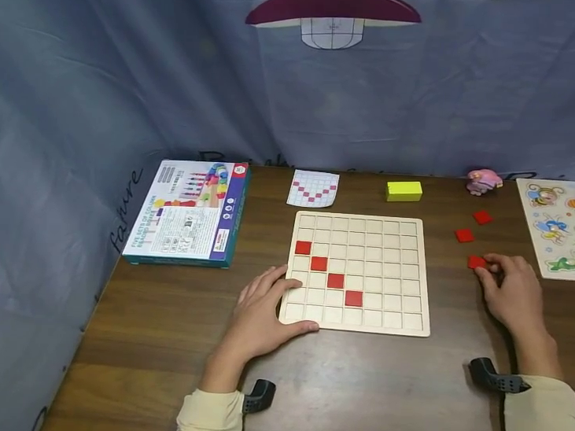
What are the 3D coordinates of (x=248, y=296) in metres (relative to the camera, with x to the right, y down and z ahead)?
(-0.057, 0.134, 0.559)

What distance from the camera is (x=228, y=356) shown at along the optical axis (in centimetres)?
48.3

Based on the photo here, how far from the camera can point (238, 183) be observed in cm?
68.8

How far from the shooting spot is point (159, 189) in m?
0.69

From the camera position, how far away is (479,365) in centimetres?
48.2

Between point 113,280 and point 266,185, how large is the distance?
31.7cm

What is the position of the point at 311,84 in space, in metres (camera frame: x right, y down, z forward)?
(0.034, -0.209, 0.530)

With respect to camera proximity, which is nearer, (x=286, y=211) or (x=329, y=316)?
(x=329, y=316)

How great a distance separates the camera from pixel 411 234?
62.7 cm

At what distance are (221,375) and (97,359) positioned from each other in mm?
210

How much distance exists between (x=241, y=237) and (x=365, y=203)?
9.24 inches

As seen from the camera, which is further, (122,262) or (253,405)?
(122,262)

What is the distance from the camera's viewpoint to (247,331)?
0.51m

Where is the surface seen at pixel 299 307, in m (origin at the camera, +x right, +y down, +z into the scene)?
(0.019, 0.157, 0.571)

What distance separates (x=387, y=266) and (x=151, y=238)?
0.39 meters

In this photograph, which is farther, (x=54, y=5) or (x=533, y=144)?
(x=533, y=144)

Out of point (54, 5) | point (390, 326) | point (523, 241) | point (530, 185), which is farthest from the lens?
point (530, 185)

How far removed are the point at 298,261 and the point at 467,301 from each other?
272 millimetres

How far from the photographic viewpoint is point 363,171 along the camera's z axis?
0.72 metres

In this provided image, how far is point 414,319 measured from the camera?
1.781 feet

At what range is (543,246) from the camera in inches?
23.36

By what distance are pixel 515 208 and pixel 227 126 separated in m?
0.55

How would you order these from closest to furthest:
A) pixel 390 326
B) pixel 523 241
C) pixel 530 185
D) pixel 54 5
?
pixel 54 5 < pixel 390 326 < pixel 523 241 < pixel 530 185
